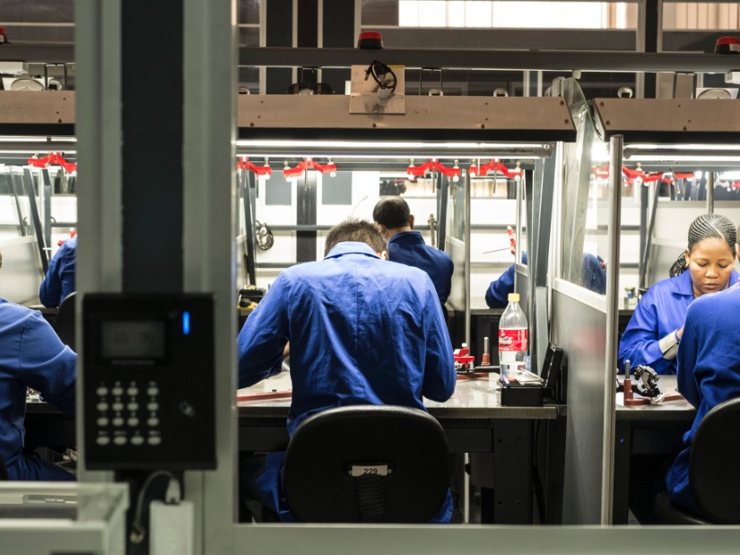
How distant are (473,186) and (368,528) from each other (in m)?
4.24

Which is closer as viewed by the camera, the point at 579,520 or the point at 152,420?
the point at 152,420

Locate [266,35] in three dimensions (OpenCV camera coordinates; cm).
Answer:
(-67, -157, 572)

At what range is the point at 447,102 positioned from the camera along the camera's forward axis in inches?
111

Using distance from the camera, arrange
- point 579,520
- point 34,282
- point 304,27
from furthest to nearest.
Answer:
point 34,282 > point 304,27 > point 579,520

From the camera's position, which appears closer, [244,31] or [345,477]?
[345,477]

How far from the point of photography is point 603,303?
2683mm

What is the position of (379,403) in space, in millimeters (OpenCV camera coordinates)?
(28, 354, 2477)

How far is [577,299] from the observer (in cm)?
301

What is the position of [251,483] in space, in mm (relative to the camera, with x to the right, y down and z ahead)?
(-353, 614, 2628)

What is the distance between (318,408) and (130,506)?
1.35 metres

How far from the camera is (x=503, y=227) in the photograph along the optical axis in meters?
6.02

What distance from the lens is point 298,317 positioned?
248cm

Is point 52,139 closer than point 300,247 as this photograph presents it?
Yes

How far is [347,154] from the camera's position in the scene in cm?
317

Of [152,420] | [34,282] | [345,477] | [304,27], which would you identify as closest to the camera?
[152,420]

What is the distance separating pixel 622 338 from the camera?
11.7 feet

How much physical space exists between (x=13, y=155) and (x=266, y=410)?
9.22ft

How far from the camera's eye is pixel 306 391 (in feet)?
8.08

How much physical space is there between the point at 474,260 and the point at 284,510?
12.3 ft

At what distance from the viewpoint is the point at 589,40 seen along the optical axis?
6188 millimetres

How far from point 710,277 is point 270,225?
3.01 m

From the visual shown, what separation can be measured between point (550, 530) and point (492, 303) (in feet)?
12.4
